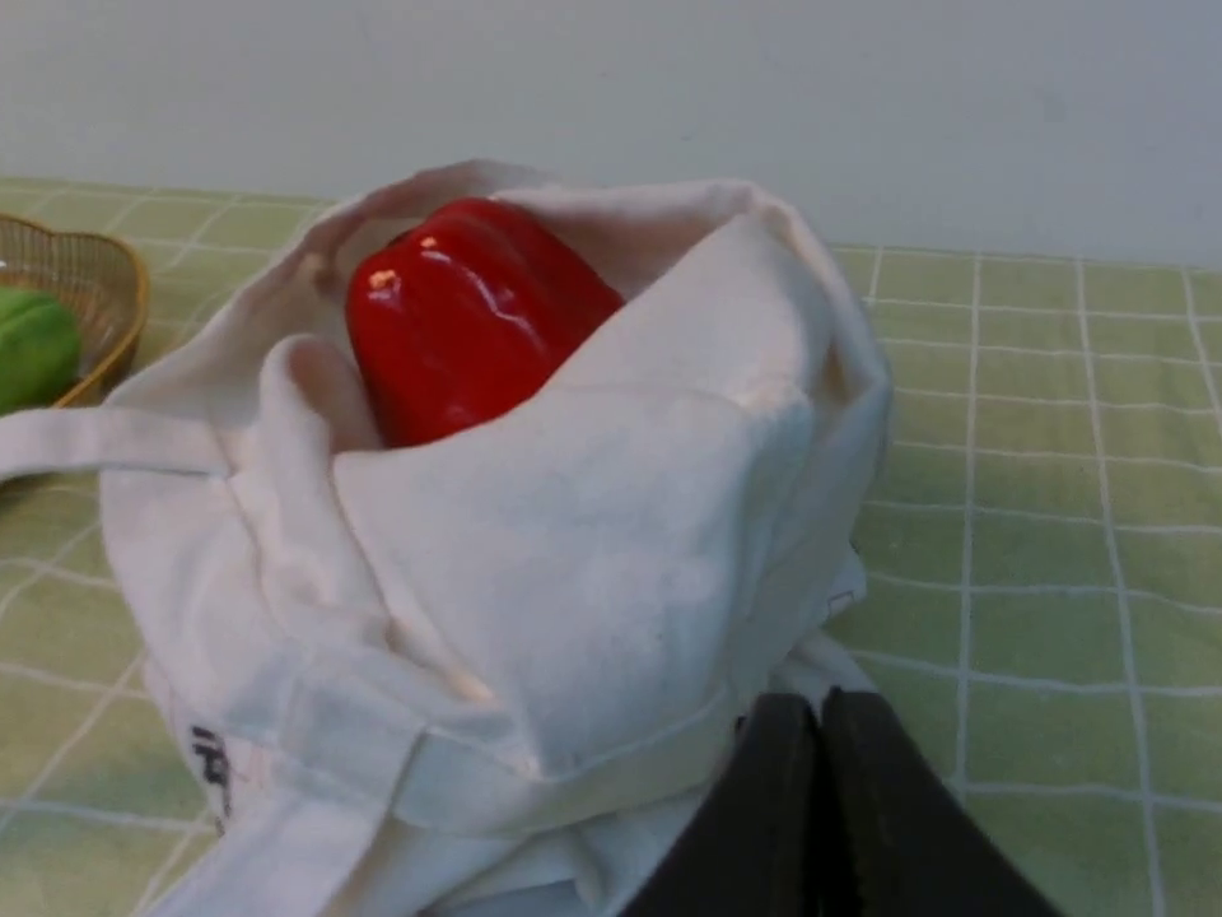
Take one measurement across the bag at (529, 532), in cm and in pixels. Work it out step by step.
Actual size ≈ 17.7 cm
Opposite edges: (163, 713), (882, 359)
Size in pixels = √((882 − 163)² + (713 − 359)²) = 801 px
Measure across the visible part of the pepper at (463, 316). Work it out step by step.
Actual size ≈ 6.9 cm
Opposite edges: (365, 383), (567, 246)
Size in pixels = √((567 − 365)² + (383 − 246)²) = 244 px
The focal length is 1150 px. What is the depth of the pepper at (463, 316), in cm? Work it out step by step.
Distance from the camera = focal length × actual size ÷ size in pixels = 1150 × 6.9 ÷ 244 = 32.5 cm
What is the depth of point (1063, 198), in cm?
55.4
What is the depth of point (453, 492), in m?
0.217
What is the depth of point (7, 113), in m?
0.620
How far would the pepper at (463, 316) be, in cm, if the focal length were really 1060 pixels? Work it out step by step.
Distance from the camera = focal length × actual size ÷ size in pixels = 1060 × 6.9 ÷ 244 = 30.0 cm
